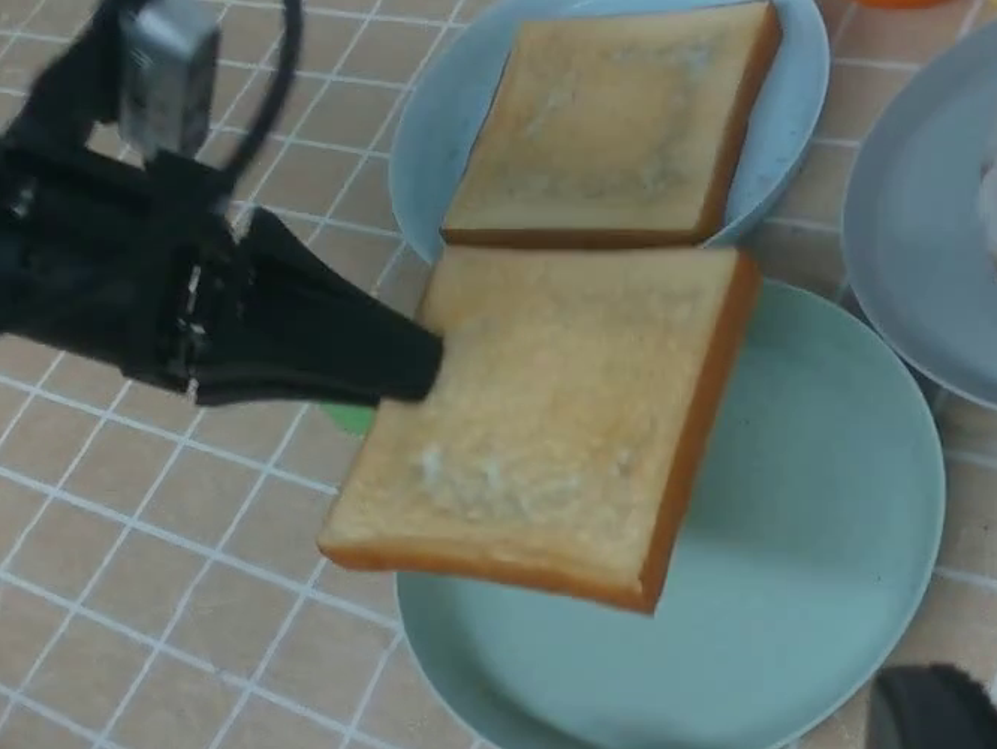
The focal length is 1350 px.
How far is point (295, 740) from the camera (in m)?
0.474
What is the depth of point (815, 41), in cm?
52.8
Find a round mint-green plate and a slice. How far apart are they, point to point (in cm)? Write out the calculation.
Round mint-green plate: at (596, 688), depth ≈ 44.0 cm
Slice: at (517, 486), depth ≈ 38.2 cm
Gap in the image plane ≈ 7.2 cm
Depth gap = 44.0 − 38.2 = 5.8 cm
Straight-line distance = √(gap in the image plane² + depth gap²) = √(7.2² + 5.8²) = 9.2 cm
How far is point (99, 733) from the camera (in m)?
0.509
